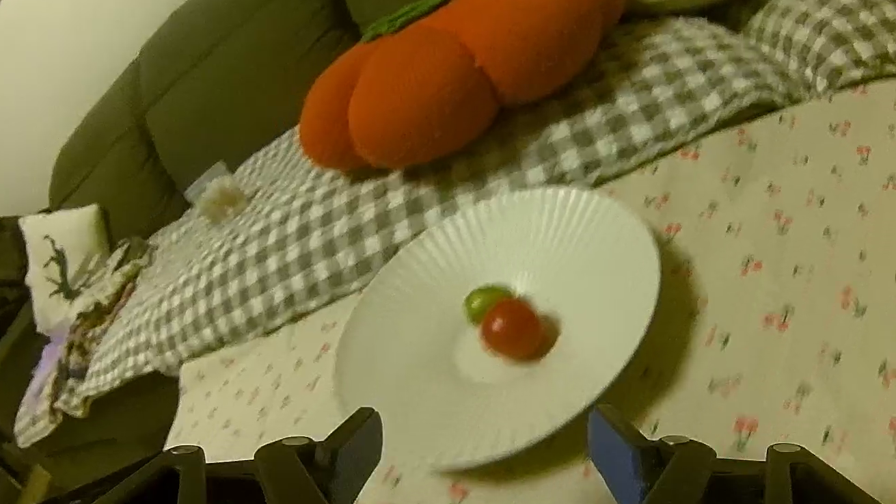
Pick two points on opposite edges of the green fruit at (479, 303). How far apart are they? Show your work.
Actual span ≈ 2.9 cm
Opposite edges: (466, 314), (502, 285)
Apparent span = √((502 - 466)² + (314 - 285)²) = 46 px
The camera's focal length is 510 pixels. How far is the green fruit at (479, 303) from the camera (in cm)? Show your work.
Distance from the camera = focal length · actual span / apparent span = 510 · 2.9 / 46 = 32.2 cm
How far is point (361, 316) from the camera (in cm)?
35.3
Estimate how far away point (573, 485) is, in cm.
23.6
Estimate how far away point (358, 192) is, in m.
0.472
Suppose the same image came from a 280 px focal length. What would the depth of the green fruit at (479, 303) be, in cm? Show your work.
Distance from the camera = focal length · actual span / apparent span = 280 · 2.9 / 46 = 17.7 cm
